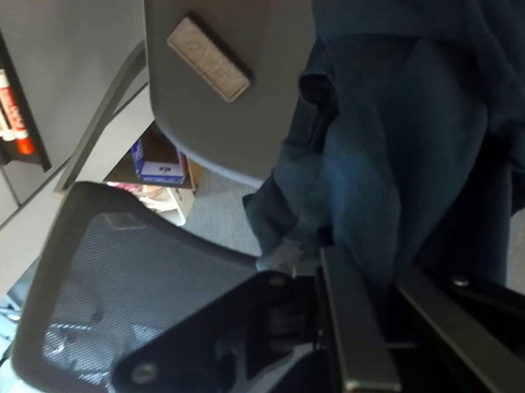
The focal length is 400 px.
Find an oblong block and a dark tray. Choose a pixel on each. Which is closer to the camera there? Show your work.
Oblong block: at (209, 60), depth: about 58.2 cm
Dark tray: at (20, 97), depth: about 52.5 cm
Depths: 52.5 < 58.2
Closer to the camera: dark tray
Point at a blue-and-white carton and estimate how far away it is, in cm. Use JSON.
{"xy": [158, 164], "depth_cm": 150.2}
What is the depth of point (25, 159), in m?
0.585
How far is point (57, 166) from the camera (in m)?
0.743
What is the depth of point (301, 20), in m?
0.548
